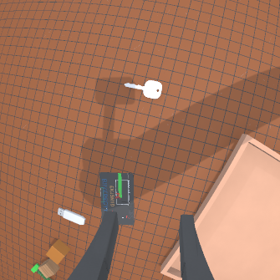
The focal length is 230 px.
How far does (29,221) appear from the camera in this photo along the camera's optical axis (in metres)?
0.39

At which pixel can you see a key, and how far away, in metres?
[149, 88], 0.332 metres

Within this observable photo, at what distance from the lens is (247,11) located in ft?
0.99

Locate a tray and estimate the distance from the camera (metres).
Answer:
(269, 231), 0.318 metres

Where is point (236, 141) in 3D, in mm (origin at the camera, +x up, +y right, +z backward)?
(-1, 142, -321)

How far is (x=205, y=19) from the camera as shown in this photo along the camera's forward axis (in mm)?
314

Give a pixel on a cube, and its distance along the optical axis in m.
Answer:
(48,268), 0.361 m

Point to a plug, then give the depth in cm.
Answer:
(72,217), 36.2 cm

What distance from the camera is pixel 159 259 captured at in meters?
0.35

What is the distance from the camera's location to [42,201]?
1.241 feet

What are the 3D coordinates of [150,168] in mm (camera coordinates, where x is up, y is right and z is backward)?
(-42, 16, -344)

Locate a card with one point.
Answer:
(118,195)

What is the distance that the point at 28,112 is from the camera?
37.0 centimetres

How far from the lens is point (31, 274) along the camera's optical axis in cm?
40.1

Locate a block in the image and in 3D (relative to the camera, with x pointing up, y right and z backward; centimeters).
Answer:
(58, 251), at (-18.9, -14.4, -35.1)

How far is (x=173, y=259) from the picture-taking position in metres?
0.33
